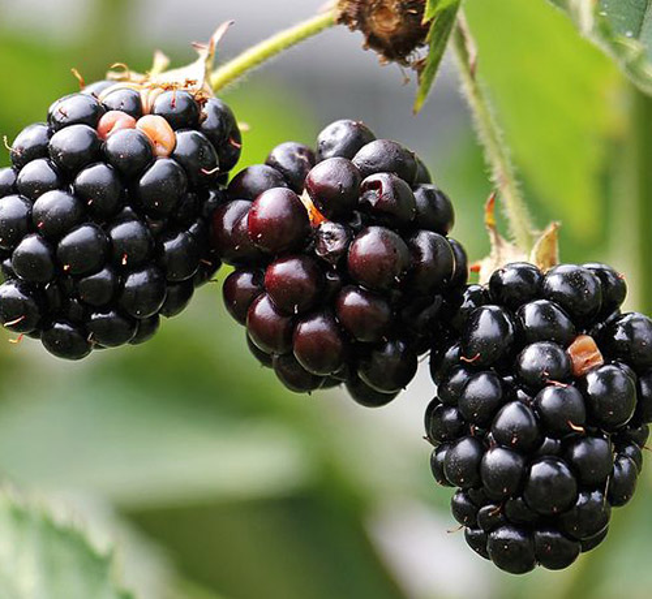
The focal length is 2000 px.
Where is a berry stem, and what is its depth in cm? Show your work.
Pixel: (492, 137)
Endpoints: (460, 12), (528, 251)
Size in the image = √((528 − 460)² + (251 − 12)²) = 248 px
Physical size ≈ 2.0 cm
Distance = focal length × physical size ÷ size in the image = 2000 × 2.0 ÷ 248 = 16.1 cm
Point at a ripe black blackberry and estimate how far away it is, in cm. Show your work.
Pixel: (338, 261)
Endpoints: (322, 133), (359, 401)
Size in the image = √((359 − 322)² + (401 − 133)²) = 271 px
Physical size ≈ 2.0 cm
Distance = focal length × physical size ÷ size in the image = 2000 × 2.0 ÷ 271 = 14.8 cm
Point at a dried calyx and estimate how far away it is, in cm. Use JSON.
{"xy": [170, 77], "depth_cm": 16.2}
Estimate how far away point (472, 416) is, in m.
0.14
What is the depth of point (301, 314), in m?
0.15
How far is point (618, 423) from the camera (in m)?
0.14
